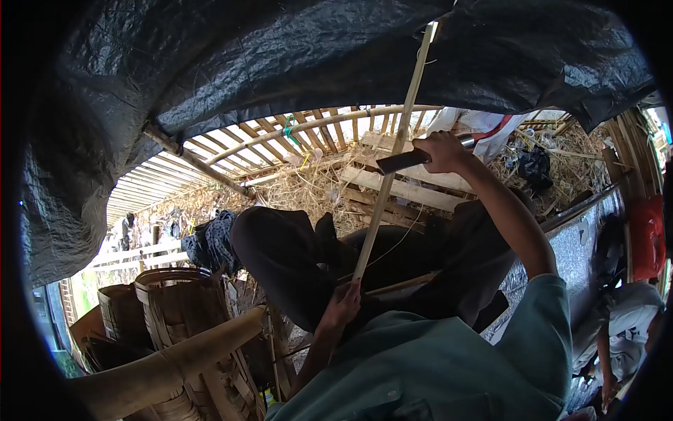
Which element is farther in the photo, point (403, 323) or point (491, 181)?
point (403, 323)

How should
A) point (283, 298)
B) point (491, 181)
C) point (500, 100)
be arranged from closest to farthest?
point (491, 181) → point (283, 298) → point (500, 100)

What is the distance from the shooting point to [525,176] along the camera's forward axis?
1.154 meters

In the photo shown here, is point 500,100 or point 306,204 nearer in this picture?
point 500,100

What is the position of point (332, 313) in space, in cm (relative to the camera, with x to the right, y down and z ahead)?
(-3.4, 18.9, 35.8)

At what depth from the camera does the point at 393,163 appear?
39.6 centimetres

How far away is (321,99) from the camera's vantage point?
72.2 cm

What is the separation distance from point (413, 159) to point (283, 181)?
1039mm

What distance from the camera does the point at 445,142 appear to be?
15.15 inches

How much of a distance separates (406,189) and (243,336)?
0.813m

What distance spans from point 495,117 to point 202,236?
1.782m

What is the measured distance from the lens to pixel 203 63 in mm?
421

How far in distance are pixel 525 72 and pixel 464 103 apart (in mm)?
311

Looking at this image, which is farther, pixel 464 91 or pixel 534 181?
pixel 534 181

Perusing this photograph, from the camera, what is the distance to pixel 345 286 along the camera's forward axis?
40.5 cm

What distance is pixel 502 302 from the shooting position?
538mm

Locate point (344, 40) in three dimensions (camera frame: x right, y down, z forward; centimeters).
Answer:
(-1.7, -42.8, 42.8)

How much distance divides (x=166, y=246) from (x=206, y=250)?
0.799 metres

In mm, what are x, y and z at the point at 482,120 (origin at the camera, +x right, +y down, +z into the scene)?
(646, -433, 849)

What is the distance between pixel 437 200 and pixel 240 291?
1.306 m

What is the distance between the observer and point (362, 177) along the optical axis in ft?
3.148

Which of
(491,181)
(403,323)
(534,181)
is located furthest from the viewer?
(534,181)

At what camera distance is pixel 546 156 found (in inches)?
41.67
